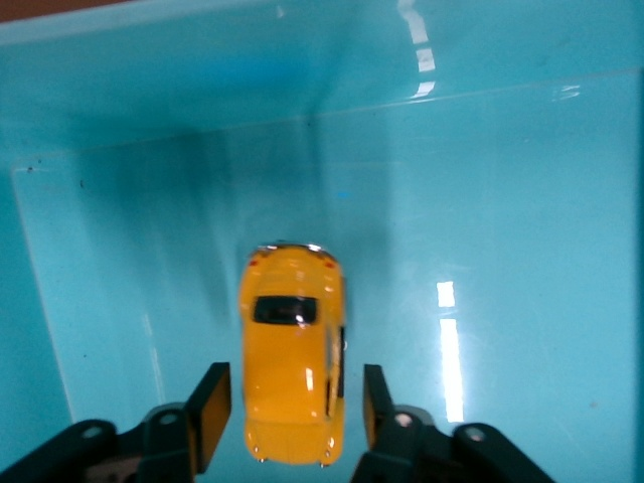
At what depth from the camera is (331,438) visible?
0.472ft

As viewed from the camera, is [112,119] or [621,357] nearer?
[112,119]

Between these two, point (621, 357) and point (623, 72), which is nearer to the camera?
point (623, 72)

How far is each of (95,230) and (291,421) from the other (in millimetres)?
135

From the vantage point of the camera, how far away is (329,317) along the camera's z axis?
0.469ft

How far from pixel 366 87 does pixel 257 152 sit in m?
0.058

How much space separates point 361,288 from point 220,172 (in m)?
0.086

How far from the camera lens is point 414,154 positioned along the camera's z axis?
0.575 feet

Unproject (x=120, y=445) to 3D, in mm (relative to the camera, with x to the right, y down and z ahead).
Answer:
(-58, 57, 109)

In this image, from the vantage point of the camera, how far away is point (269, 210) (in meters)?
0.184

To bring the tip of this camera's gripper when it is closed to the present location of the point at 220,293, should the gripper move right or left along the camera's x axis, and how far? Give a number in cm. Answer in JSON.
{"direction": "left", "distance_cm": 4.1}

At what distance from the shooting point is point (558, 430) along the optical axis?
19.3 cm

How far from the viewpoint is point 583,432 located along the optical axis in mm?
193

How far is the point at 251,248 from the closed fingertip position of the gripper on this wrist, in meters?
0.067

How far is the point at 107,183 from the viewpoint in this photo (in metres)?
0.187

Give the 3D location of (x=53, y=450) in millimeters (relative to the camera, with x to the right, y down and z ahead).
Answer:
(-70, 54, 100)

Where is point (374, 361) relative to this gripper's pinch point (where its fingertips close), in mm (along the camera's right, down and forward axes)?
(36, -1, 30)

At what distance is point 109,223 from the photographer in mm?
191

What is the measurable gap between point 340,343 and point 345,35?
0.111 meters

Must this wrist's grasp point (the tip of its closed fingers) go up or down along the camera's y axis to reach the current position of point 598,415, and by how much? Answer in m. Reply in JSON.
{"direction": "down", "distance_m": 0.025}

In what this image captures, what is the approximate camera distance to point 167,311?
7.74 inches

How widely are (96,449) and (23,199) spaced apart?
14.8 cm

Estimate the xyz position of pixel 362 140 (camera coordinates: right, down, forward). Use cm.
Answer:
(1.7, -4.6, 17.6)

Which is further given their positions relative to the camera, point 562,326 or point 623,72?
point 562,326

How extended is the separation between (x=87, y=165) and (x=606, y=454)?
11.56 inches
